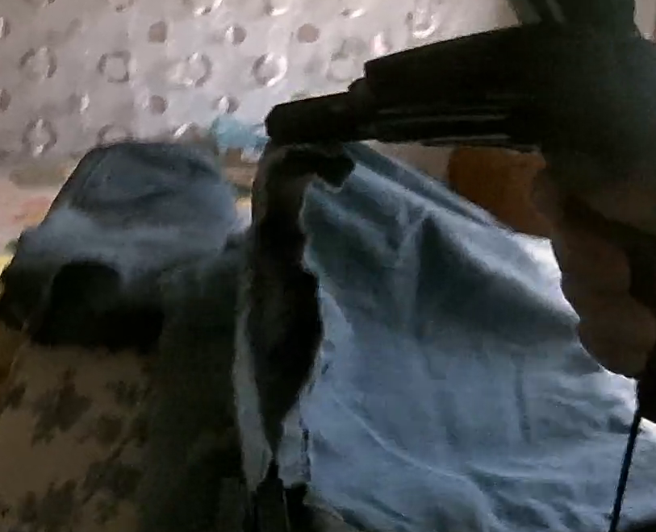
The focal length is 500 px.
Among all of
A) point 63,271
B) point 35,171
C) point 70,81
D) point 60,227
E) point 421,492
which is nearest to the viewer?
point 421,492

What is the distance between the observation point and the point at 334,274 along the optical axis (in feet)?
0.826

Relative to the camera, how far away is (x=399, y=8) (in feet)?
6.533

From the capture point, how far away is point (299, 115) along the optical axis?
16.7 cm

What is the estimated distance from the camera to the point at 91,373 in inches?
10.34

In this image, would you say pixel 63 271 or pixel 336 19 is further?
pixel 336 19

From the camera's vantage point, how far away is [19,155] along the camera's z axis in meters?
1.783

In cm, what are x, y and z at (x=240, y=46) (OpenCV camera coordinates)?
(-31.9, -92.5, 191.1)

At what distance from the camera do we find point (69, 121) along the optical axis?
180.2cm

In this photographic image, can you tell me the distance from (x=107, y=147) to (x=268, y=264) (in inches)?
14.51

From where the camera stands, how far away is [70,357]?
0.270 m

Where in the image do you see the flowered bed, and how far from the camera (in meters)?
(72, 446), 0.212 meters

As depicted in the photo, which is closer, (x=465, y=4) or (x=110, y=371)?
(x=110, y=371)

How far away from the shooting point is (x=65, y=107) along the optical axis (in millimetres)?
1774

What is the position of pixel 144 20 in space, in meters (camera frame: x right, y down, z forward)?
(-0.666, -1.015, 1.724)

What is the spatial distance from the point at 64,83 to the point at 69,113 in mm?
133

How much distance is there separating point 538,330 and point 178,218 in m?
0.261

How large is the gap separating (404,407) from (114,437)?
14.5cm
